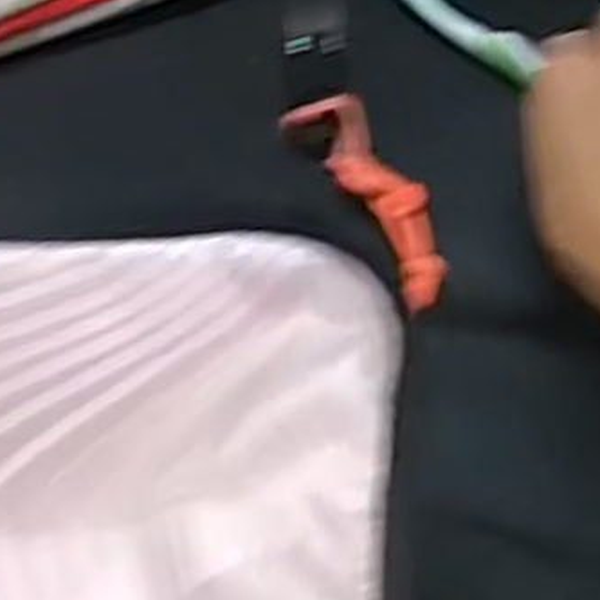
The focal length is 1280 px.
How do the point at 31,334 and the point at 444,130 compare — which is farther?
the point at 444,130

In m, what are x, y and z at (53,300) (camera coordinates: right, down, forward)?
(-0.072, 0.000, 0.376)

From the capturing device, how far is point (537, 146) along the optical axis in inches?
17.35

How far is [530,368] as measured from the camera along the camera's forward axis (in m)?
0.439

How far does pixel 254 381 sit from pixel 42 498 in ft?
0.227

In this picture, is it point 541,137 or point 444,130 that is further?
point 444,130

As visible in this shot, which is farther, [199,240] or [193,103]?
[193,103]

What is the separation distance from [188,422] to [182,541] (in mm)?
35

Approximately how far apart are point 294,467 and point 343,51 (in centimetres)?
27.0

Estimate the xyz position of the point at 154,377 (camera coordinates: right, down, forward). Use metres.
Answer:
(-0.041, 0.022, 0.362)

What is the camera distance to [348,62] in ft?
1.798

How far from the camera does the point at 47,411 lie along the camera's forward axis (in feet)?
1.209

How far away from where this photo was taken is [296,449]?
13.03 inches

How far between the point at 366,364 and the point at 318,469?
3.1 centimetres

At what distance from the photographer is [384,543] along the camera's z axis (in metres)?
0.307

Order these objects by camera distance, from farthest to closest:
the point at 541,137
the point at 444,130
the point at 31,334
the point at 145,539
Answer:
1. the point at 444,130
2. the point at 541,137
3. the point at 31,334
4. the point at 145,539

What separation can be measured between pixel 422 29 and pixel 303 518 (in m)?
0.291

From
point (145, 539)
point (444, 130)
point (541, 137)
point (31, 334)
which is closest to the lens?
point (145, 539)

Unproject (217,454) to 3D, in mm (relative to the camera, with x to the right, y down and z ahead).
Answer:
(-22, 41, 341)

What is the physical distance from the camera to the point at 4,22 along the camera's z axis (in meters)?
0.543

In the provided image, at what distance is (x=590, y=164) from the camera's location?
0.424m

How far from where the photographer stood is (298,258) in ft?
1.174
